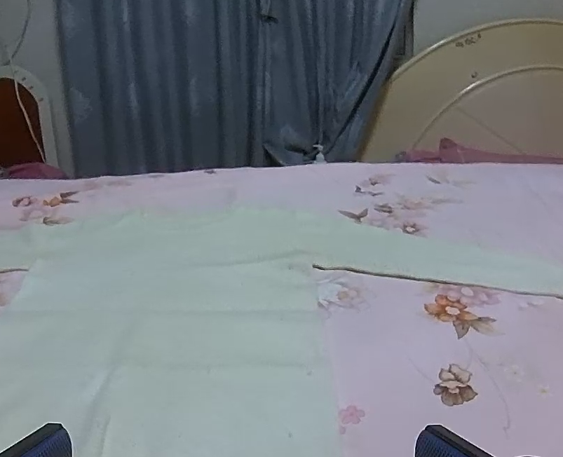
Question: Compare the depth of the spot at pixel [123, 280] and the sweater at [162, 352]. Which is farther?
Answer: the spot at pixel [123, 280]

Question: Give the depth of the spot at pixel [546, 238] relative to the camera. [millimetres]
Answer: approximately 695 millimetres

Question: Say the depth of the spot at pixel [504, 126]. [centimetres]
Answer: approximately 196.4 centimetres

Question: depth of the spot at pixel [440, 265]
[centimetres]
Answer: approximately 63.0 centimetres

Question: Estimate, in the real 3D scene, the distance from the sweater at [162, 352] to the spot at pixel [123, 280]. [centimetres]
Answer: approximately 16.3 centimetres

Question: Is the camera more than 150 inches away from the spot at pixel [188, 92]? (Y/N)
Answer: N

